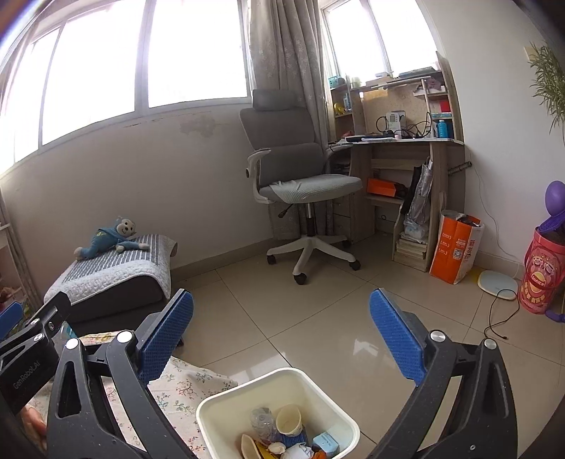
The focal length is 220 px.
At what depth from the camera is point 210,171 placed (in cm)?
125.5

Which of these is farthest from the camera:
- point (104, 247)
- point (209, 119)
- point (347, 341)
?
point (209, 119)

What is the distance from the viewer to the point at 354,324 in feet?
2.547

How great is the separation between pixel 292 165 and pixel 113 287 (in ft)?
3.612

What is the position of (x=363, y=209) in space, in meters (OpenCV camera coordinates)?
(0.575, -0.152, 1.479)

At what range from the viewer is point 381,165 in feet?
4.507

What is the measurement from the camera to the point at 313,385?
31.4 cm

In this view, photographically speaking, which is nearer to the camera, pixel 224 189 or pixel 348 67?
pixel 224 189

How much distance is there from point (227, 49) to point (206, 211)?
1178mm

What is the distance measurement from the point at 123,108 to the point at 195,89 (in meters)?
0.483

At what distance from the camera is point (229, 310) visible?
38.01 inches

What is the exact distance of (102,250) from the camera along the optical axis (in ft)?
2.493

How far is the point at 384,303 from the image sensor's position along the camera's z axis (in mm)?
96

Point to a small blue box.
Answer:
[327,443]

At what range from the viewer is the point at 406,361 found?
0.067 metres

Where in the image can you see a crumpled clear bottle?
(263,424)

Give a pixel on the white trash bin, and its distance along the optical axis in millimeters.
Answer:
[230, 399], 308 millimeters

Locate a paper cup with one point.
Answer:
(290,420)

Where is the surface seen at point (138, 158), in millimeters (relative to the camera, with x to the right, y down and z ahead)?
(-829, -416, 1002)

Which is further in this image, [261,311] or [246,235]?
[246,235]

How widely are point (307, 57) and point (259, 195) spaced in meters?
1.063
